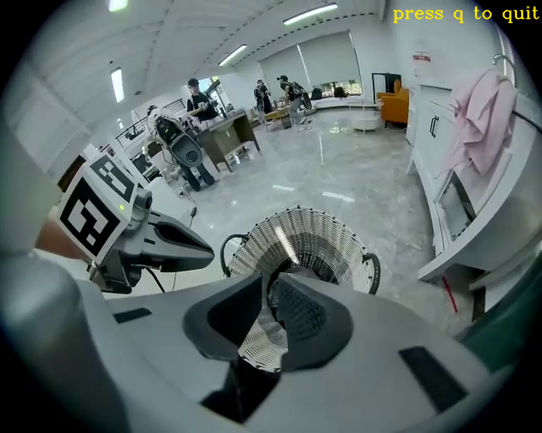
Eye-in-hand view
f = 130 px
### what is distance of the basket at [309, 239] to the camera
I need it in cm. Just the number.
53.3

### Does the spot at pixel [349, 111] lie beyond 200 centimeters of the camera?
Yes

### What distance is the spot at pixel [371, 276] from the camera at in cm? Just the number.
20.8

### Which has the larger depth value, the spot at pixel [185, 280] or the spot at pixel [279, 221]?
spot at pixel [185, 280]

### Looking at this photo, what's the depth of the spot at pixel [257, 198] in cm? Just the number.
126.7

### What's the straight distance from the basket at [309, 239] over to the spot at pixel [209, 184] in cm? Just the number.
202.2

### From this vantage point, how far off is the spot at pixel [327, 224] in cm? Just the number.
39.3

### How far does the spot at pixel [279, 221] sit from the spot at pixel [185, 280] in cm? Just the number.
99.7

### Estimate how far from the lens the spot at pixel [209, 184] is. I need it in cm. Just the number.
204.3

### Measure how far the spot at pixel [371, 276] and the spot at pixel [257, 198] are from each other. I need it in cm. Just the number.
114.5

